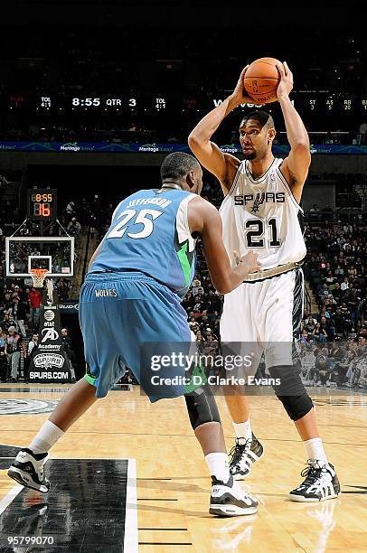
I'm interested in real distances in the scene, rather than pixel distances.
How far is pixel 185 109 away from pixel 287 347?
25.2 metres

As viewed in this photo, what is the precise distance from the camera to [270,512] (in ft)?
11.7

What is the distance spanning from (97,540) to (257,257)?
183 centimetres

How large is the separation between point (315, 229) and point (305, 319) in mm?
6792

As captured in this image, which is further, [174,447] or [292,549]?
[174,447]

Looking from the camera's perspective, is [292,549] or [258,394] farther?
[258,394]

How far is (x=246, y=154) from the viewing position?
4574 mm

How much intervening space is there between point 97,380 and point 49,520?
0.64 meters

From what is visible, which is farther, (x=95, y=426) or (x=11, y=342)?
(x=11, y=342)

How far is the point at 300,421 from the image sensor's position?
416 centimetres

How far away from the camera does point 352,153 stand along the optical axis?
2811 cm

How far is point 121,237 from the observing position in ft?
11.7

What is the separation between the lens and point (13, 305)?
65.2 ft

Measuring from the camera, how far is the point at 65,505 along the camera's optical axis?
3607 millimetres

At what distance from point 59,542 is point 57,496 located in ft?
3.26

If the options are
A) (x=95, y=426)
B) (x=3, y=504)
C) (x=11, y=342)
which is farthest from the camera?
(x=11, y=342)

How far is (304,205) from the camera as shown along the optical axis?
95.7 ft

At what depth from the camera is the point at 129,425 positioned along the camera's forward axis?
8375mm

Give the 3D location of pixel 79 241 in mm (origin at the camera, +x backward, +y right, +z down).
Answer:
(-25906, -3564, -1188)

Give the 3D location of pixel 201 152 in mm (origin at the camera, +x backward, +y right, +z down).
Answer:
(-4438, 103, -727)

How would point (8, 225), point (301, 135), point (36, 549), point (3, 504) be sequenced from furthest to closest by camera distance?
1. point (8, 225)
2. point (301, 135)
3. point (3, 504)
4. point (36, 549)

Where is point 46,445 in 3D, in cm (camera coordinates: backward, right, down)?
(-369, -67, 82)

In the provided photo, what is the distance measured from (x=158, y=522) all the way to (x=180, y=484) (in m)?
1.09
